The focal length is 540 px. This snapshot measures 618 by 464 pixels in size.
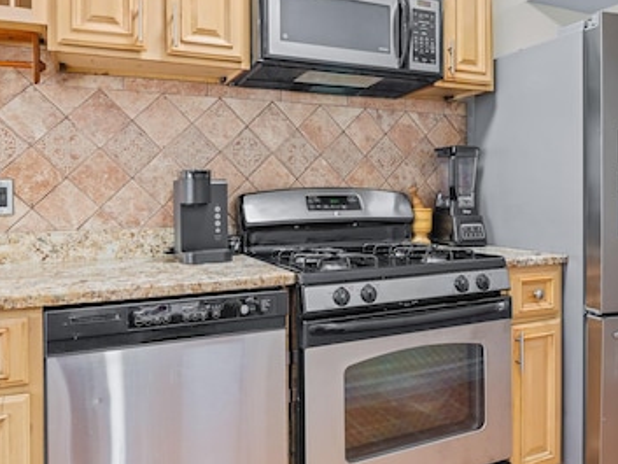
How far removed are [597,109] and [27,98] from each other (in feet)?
6.67

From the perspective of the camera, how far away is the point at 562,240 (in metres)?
2.07

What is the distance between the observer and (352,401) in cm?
167

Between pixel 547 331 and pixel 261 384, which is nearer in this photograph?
pixel 261 384

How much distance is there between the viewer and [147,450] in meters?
1.47

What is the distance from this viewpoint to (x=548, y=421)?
207cm

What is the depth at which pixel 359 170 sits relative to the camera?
96.9 inches

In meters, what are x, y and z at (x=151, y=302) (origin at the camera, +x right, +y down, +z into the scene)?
(-0.41, 0.18, 1.46)

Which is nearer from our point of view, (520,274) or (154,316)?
(154,316)

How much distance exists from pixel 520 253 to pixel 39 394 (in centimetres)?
170

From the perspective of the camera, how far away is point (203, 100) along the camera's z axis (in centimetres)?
217

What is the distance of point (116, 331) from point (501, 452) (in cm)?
137

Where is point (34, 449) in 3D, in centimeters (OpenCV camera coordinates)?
(-68, 54, 140)

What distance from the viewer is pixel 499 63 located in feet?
7.74

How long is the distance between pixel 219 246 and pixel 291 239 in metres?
0.35

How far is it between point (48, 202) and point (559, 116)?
192 centimetres

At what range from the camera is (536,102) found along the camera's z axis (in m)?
2.15

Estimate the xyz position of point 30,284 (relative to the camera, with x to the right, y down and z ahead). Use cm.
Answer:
(-74, 14, 148)

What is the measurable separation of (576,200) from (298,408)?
127 centimetres

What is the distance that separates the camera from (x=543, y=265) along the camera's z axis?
2034mm
